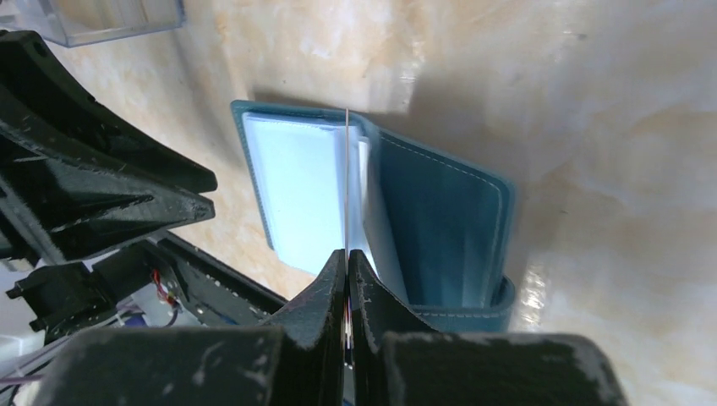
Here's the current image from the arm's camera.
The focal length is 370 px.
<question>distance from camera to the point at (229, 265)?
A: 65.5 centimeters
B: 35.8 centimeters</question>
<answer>B</answer>
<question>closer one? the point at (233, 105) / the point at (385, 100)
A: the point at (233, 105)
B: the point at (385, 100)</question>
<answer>B</answer>
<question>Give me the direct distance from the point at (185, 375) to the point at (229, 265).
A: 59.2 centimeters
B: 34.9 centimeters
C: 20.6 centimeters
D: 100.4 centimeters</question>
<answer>B</answer>
